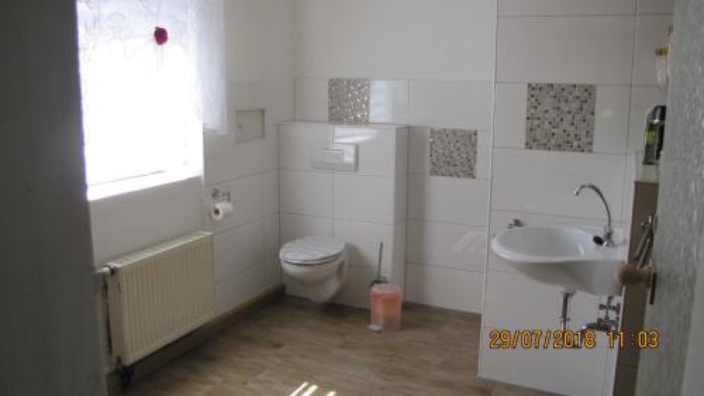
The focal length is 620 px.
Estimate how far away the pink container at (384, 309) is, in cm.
349.2
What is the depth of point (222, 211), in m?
3.25
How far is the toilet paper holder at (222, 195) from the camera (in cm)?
334.4
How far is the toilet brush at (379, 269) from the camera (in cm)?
371.5
